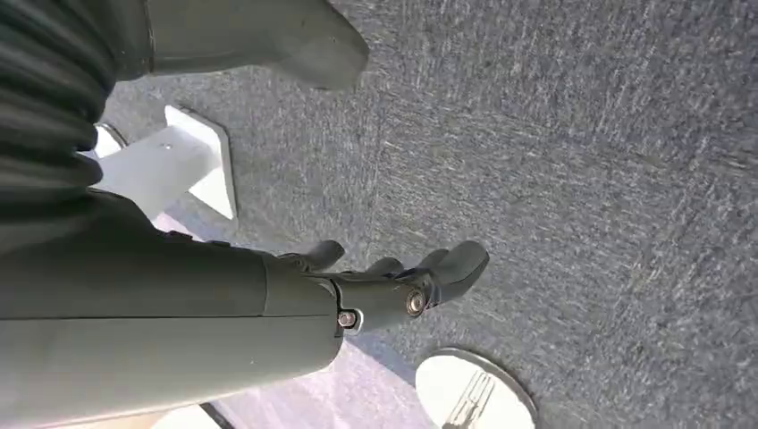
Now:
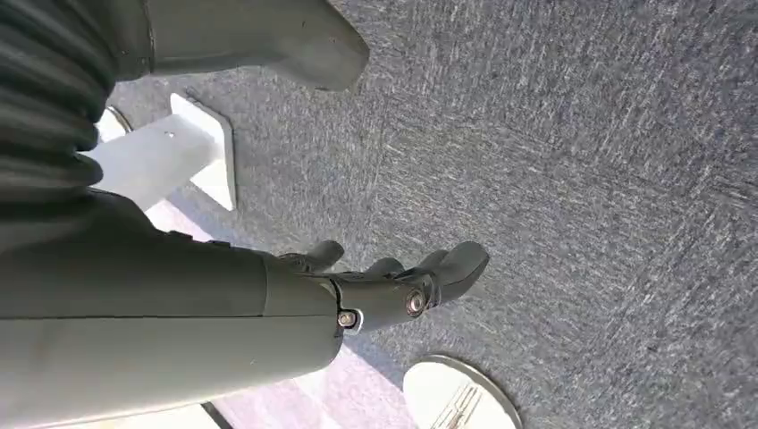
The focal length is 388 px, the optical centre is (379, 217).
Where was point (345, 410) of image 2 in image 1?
[358, 412]
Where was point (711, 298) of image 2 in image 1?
[717, 268]
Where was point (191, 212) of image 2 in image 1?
[191, 223]
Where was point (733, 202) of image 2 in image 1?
[732, 171]
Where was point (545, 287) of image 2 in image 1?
[551, 271]
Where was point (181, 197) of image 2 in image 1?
[180, 210]
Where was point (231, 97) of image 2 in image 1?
[225, 106]
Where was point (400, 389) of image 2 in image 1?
[412, 386]
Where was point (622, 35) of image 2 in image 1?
[612, 14]
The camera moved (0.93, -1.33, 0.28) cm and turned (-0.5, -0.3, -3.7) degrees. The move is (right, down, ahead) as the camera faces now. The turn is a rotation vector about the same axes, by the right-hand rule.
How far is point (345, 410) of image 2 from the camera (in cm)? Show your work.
Match in image 1: (358, 412)
Lens distortion: small
Without the rotation = (358, 412) rotated by (0.5, 0.3, 3.7) degrees = (348, 406)
Disparity in y = 406 − 410 = -4 px, too small to triangulate
Depth ≈ 124.1 cm
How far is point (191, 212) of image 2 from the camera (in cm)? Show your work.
Match in image 1: (191, 223)
Lens distortion: small
Without the rotation = (191, 223) rotated by (0.5, 0.3, 3.7) degrees = (194, 208)
Disparity in y = 208 − 212 = -4 px, too small to triangulate
Depth ≈ 136.8 cm
